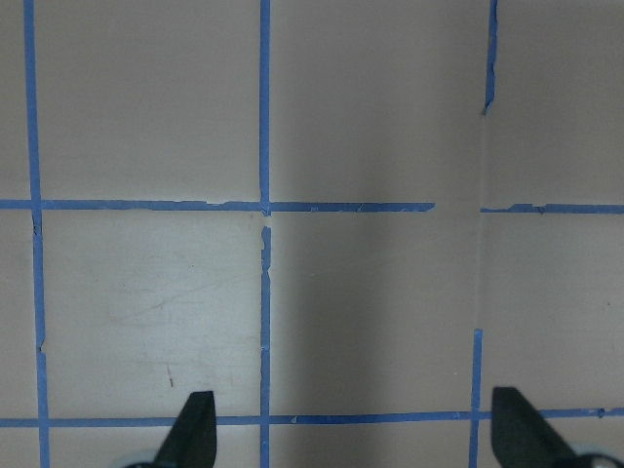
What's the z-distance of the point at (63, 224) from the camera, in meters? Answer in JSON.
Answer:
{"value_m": 0.478}
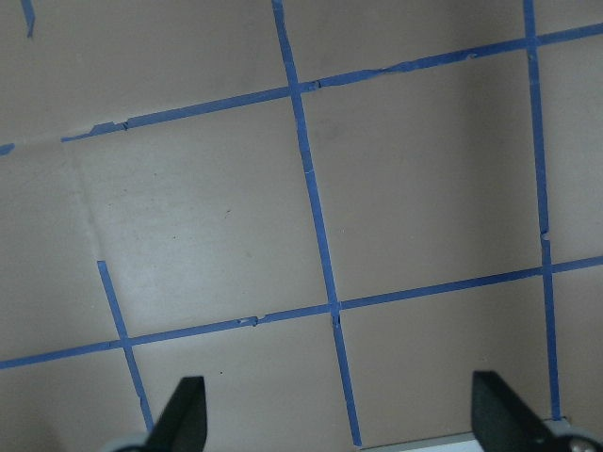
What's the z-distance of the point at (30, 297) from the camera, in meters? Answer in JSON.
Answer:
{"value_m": 0.502}
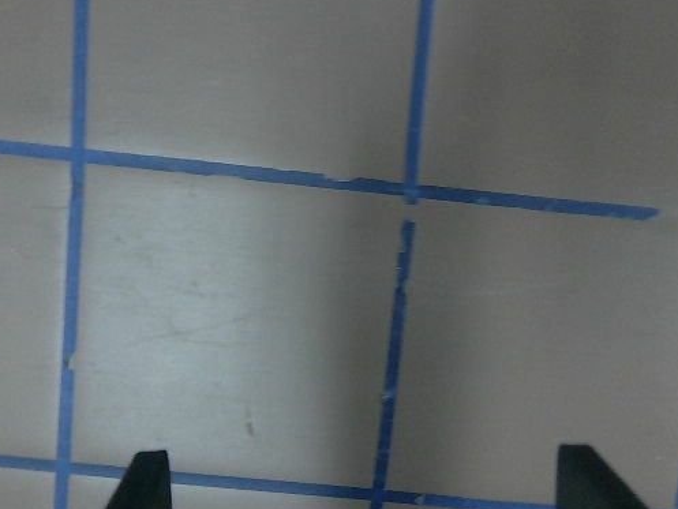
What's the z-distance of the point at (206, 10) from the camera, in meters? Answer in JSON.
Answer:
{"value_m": 0.431}
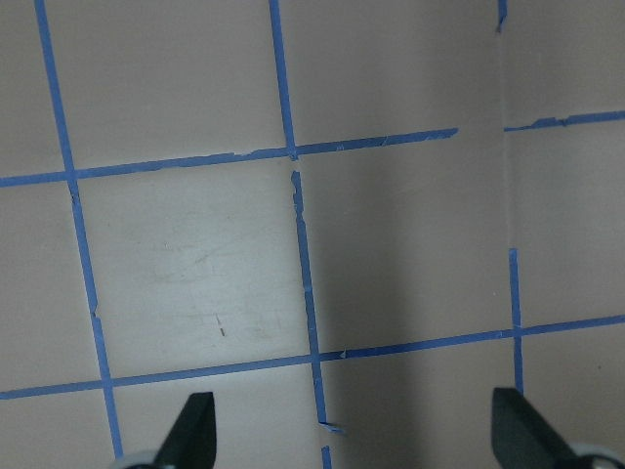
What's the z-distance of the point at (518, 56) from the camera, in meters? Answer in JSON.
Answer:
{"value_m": 0.495}
